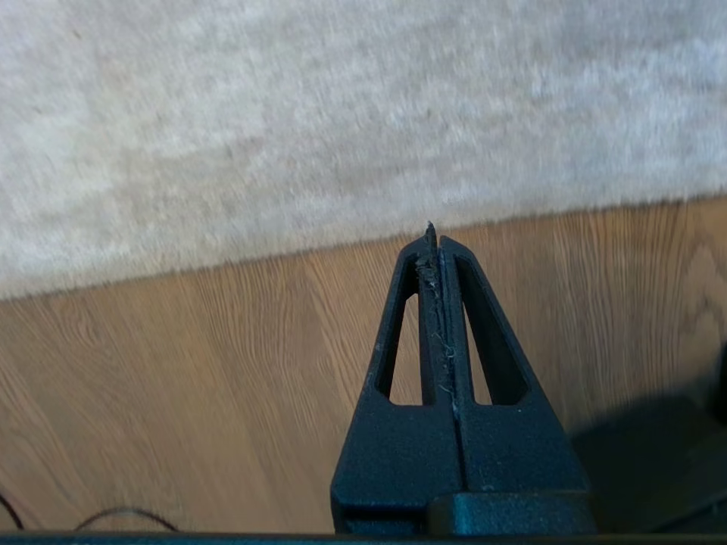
Query: If you measured from the camera, how much farther would point (x=129, y=215) be than point (x=531, y=115)?
Result: 8.5 cm
Query: Which one is more distant from the lens: point (x=281, y=439) or point (x=329, y=82)?
Result: point (x=281, y=439)
Query: Looking at this photo, what's the depth of point (x=282, y=314)?
Result: 53.8 cm
Query: Depth reading at point (x=650, y=406)?
Result: 51.5 cm
Query: What's the camera's distance to point (x=510, y=95)?
Result: 41.8 cm
Query: Quick check: how far is point (x=510, y=95) from point (x=129, y=215)?
Result: 38.3 cm
